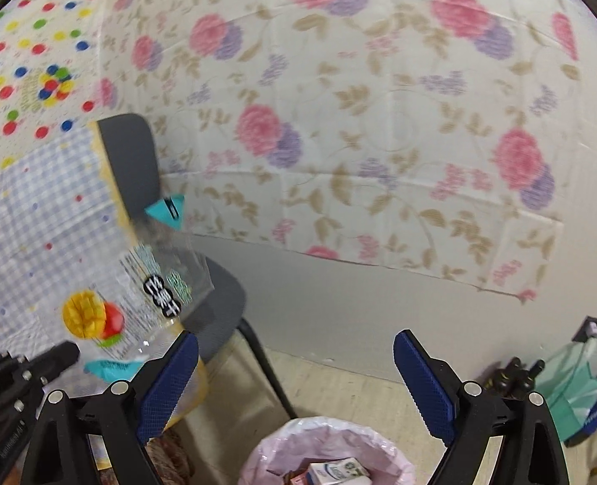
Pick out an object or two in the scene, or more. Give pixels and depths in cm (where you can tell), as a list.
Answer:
- green bag [569, 380]
- mango pouch [132, 308]
- white carton [336, 477]: 32.4 cm

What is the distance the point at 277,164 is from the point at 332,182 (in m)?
0.12

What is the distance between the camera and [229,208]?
0.61 m

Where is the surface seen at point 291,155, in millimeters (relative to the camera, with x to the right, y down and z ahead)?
(-13, -171, 488)

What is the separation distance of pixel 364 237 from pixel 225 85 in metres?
0.43

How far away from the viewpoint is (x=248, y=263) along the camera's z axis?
674mm

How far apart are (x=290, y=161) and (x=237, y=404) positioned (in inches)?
26.56

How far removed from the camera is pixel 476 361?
0.52 meters

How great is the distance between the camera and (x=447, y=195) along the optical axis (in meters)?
0.40

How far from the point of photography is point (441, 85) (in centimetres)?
31.8

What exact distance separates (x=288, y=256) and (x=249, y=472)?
0.46 meters

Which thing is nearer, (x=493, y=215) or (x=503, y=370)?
(x=493, y=215)

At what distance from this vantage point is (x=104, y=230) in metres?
0.47

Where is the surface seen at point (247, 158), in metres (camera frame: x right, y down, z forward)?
(-0.109, -0.181, 0.530)

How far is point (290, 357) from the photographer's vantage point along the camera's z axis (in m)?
0.79

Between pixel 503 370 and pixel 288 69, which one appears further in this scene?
pixel 503 370

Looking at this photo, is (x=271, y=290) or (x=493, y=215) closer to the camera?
(x=493, y=215)

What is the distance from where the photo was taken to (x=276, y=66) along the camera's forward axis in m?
0.41
